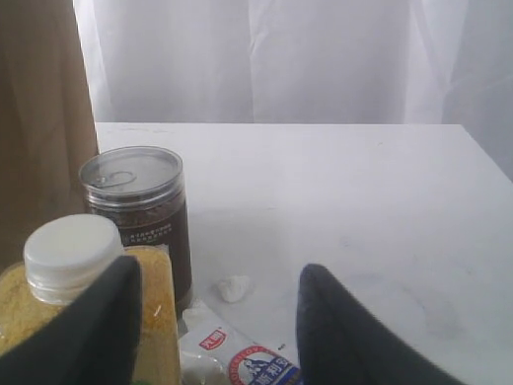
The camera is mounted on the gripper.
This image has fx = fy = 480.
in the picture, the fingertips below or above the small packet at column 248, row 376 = above
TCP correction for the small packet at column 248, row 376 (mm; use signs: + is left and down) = [-17, 136]
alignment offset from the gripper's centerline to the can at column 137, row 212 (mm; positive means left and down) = [54, 71]
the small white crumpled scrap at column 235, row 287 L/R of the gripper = right
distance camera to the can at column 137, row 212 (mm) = 325
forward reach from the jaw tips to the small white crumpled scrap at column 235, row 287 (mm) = 245
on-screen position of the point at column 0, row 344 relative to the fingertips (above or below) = below
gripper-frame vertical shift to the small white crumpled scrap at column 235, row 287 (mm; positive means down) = 166
